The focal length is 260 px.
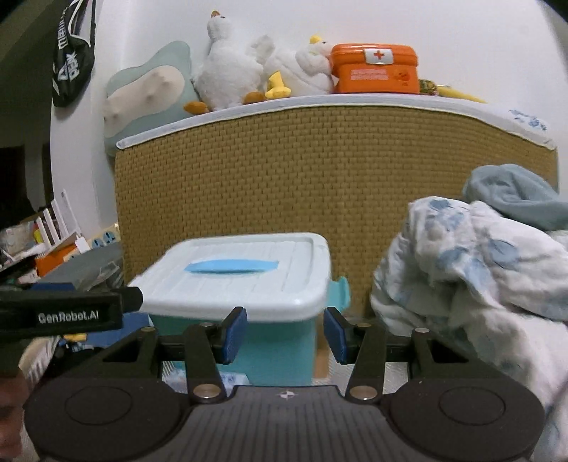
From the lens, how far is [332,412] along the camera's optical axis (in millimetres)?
49

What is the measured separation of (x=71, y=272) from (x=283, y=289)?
46.9 cm

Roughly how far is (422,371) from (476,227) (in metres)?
0.249

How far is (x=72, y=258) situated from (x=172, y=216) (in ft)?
0.888

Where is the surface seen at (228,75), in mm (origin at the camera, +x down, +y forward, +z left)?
(-419, 514, 133)

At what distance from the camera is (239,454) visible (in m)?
0.037

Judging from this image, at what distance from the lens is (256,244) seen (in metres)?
0.409

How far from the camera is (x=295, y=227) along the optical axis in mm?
516

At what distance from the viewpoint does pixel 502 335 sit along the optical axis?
0.566 feet

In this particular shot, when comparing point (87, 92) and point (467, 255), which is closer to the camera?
point (467, 255)

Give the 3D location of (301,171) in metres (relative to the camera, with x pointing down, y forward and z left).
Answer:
(-0.156, 0.494, -0.034)

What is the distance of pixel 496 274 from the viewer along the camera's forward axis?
19.6 cm

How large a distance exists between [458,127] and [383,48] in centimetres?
23.6

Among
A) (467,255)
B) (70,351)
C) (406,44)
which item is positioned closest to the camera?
(467,255)

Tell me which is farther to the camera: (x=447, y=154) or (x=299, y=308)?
(x=447, y=154)

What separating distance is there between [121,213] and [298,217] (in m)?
0.442

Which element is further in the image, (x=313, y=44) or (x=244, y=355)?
(x=313, y=44)

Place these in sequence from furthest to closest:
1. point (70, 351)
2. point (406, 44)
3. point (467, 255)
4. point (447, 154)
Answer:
point (406, 44), point (447, 154), point (70, 351), point (467, 255)

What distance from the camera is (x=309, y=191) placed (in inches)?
19.66

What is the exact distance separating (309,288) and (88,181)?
71.8 centimetres

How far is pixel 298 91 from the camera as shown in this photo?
1.629 ft

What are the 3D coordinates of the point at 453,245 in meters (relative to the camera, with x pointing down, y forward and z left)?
(-0.008, 0.245, -0.183)

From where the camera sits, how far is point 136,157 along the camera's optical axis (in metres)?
0.532
